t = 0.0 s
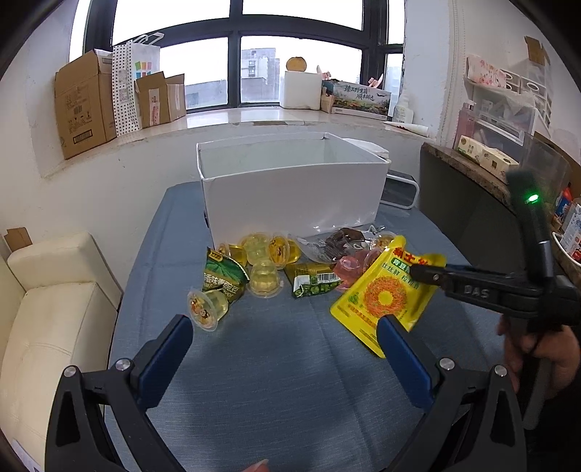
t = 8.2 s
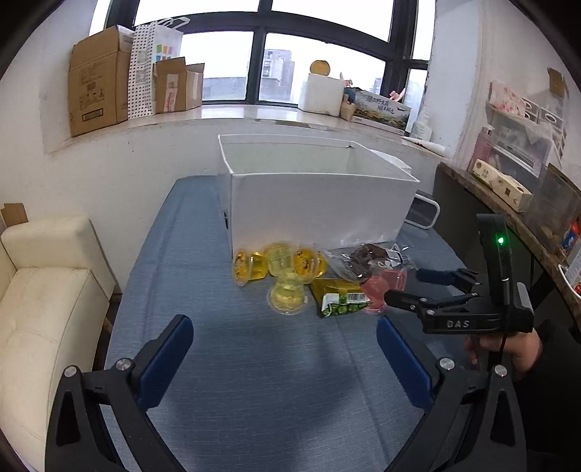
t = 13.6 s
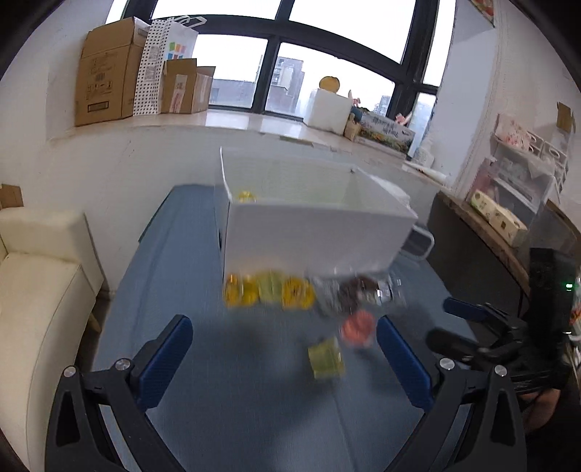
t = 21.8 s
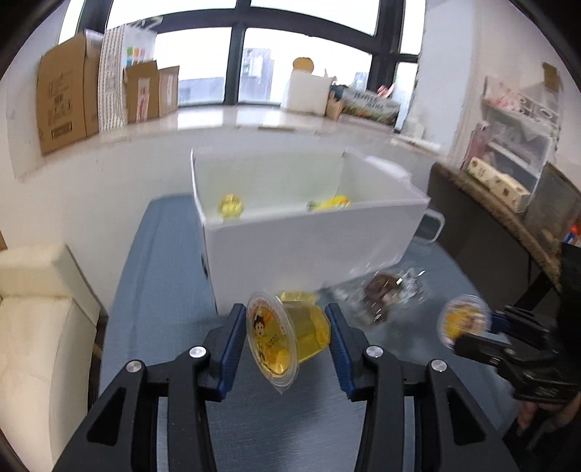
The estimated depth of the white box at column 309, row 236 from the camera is 199 millimeters.
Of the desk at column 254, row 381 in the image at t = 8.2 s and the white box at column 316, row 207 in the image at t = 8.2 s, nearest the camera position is the desk.
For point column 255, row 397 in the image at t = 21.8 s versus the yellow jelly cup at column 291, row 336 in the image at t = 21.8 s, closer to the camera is the yellow jelly cup at column 291, row 336 in the image at t = 21.8 s.
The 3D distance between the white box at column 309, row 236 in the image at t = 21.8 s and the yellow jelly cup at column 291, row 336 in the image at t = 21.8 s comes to 125 millimeters.
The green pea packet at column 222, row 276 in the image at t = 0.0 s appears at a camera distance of 233 millimeters.
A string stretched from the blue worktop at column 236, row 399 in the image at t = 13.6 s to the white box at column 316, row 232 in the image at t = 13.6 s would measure 201 millimeters.
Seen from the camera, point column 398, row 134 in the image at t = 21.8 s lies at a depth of 785 millimeters.
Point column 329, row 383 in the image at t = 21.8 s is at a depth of 185 millimeters.
